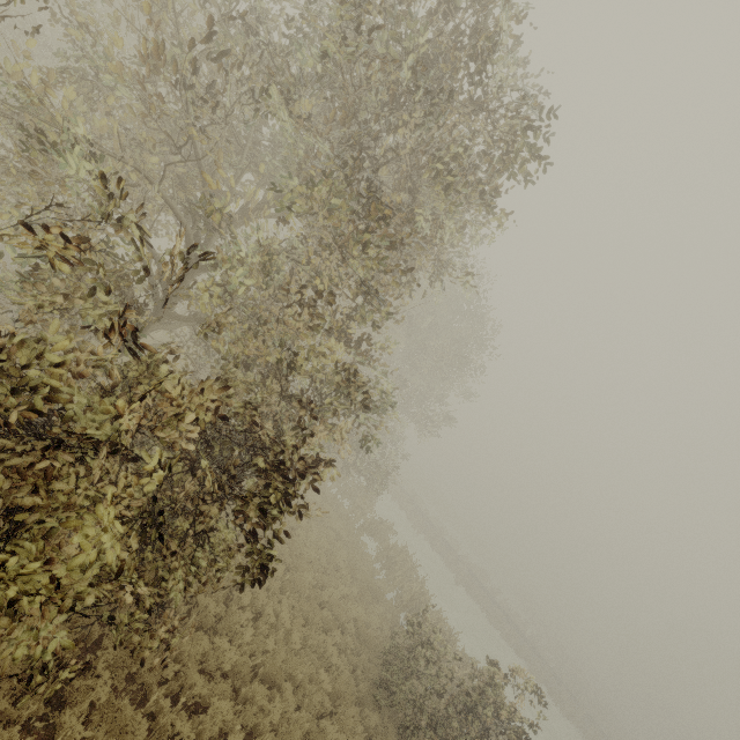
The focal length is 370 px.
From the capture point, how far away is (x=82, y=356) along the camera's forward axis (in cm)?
314

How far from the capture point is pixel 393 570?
67.1 feet

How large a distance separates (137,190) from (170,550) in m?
7.37

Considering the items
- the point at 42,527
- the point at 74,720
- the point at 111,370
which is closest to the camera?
the point at 111,370

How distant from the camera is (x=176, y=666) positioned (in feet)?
22.7

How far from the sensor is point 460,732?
1012cm

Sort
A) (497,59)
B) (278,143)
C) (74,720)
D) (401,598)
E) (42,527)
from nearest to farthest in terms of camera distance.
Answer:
1. (42,527)
2. (497,59)
3. (74,720)
4. (278,143)
5. (401,598)

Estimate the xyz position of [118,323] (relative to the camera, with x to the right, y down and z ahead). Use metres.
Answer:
(-1.79, -0.33, 2.64)

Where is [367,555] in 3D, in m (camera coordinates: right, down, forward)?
(-0.15, 9.76, 19.45)

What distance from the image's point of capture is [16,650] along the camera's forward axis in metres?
2.59

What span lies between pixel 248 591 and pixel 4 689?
6.03 m

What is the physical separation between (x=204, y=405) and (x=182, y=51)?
18.9 ft

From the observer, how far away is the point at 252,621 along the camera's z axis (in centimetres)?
1011

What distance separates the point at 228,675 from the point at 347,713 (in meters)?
3.86

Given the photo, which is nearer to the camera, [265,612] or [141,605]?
[141,605]

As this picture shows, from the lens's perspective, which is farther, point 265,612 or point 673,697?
point 673,697

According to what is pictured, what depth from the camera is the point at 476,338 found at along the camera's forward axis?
20.6 metres

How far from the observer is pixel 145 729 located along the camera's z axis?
6.02m

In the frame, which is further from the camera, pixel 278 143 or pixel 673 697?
pixel 673 697

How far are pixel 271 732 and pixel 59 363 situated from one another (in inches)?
357
